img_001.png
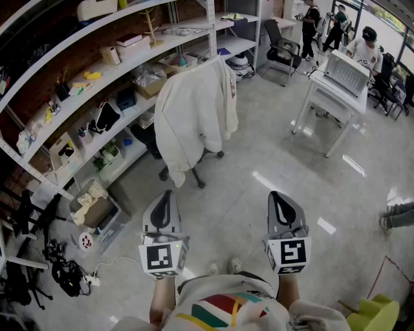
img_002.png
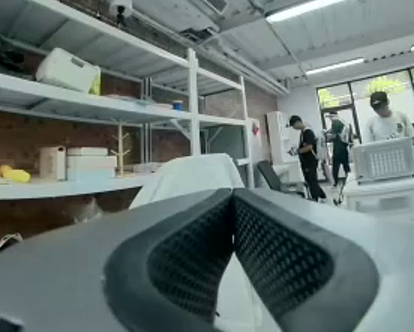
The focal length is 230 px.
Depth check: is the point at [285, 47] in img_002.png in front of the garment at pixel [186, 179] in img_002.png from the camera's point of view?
no
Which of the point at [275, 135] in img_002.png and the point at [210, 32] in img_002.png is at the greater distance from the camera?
the point at [275, 135] in img_002.png
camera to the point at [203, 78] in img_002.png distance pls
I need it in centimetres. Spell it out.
two hundred four centimetres
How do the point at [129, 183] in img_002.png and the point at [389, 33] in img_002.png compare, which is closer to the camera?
the point at [129, 183] in img_002.png
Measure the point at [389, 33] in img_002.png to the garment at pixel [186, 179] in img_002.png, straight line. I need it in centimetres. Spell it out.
four hundred twenty-four centimetres
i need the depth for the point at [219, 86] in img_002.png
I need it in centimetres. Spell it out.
two hundred thirty-six centimetres
